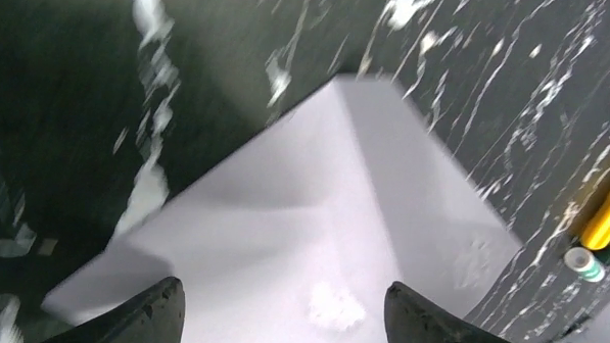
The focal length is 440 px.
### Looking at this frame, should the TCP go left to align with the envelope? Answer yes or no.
no

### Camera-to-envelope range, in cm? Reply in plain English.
18 cm, roughly.

